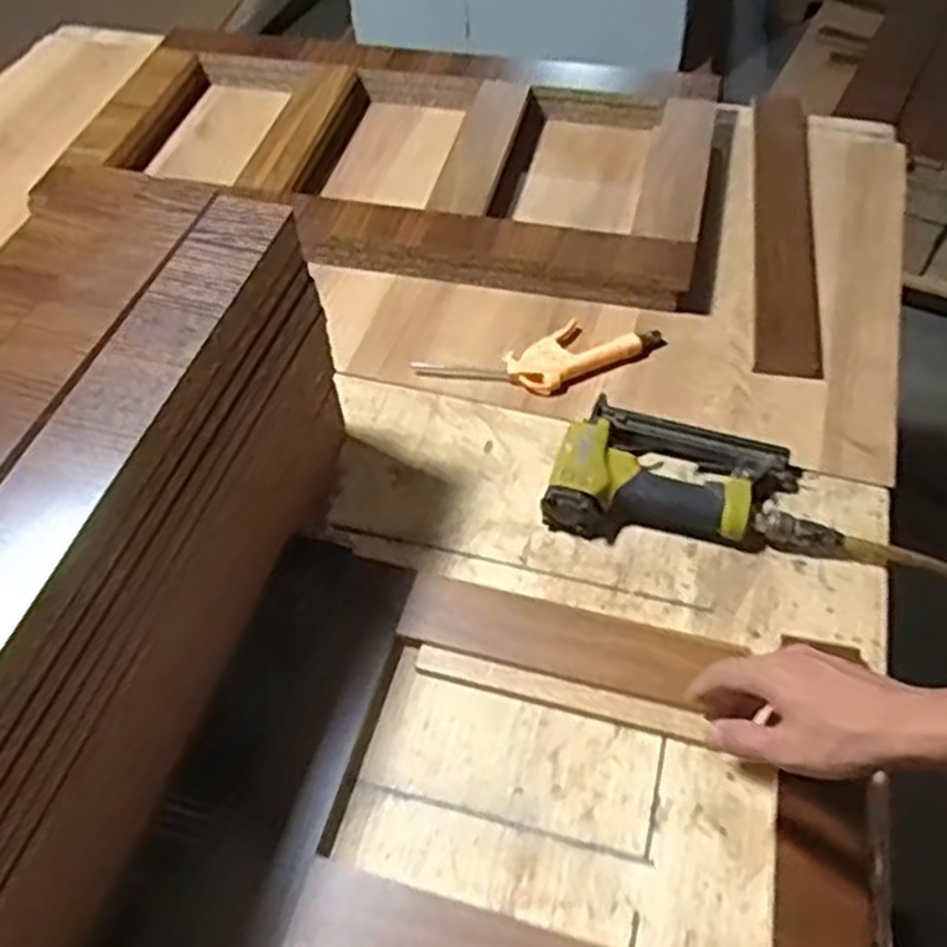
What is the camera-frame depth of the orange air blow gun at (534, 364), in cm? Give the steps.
Edge pixels: (412, 370), (665, 341)
Actual span parallel to the image plane ≈ 25.3 cm
Span in pixels = √((665 - 412)² + (370 - 341)²) = 255 px
Focal length ≈ 870 px
Depth = focal length · actual span / span in pixels = 870 · 25.3 / 255 = 86.3 cm
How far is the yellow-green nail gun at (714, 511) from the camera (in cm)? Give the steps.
Edge pixels: (567, 428), (791, 491)
Actual span parallel to the image plane ≈ 20.2 cm
Span in pixels = √((791 - 567)² + (491 - 428)²) = 233 px
Depth = focal length · actual span / span in pixels = 870 · 20.2 / 233 = 75.4 cm
